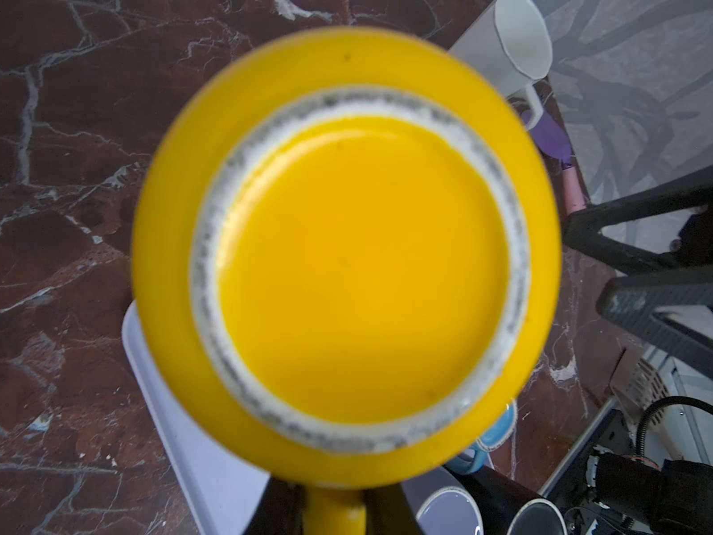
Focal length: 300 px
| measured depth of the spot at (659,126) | 20.2 in. |
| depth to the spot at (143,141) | 9.1 in. |
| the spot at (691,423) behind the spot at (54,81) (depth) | 15.4 in. |
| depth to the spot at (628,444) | 19.3 in. |
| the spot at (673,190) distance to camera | 5.6 in. |
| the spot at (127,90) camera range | 9.1 in. |
